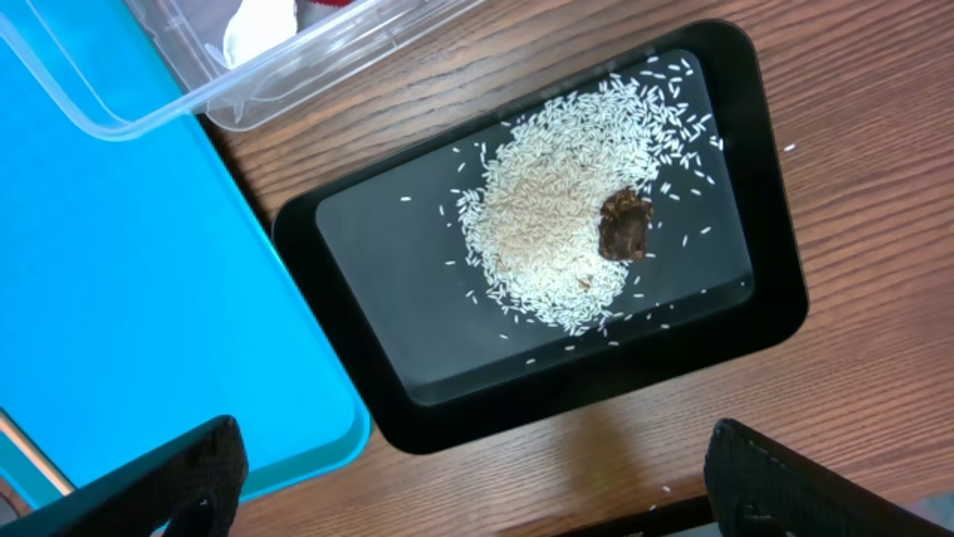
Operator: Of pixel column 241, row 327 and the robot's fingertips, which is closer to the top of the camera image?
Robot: Pixel column 241, row 327.
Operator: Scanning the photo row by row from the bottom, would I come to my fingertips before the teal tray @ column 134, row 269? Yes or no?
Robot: Yes.
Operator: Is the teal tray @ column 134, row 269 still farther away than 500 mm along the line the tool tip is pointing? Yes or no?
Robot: No.
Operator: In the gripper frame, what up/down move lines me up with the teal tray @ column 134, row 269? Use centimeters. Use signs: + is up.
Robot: -6.7
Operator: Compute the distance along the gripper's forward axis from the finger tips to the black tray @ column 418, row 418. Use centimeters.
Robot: 20.1
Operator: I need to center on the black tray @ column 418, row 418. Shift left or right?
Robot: left
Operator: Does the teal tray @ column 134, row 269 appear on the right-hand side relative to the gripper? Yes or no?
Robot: No.
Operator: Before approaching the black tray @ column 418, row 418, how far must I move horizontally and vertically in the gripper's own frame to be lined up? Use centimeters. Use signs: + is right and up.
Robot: (-4.1, -17.4)
